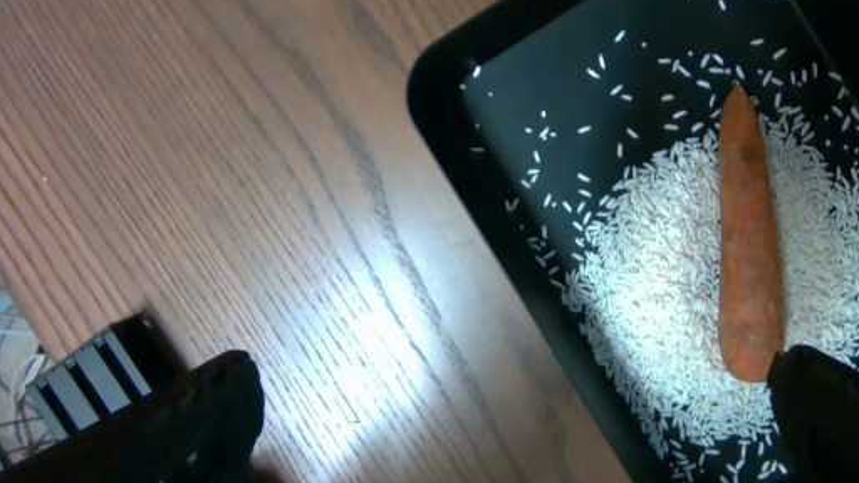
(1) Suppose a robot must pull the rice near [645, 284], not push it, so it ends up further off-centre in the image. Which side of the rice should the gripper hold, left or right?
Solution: Right.
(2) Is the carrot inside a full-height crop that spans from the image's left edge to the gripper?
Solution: No.
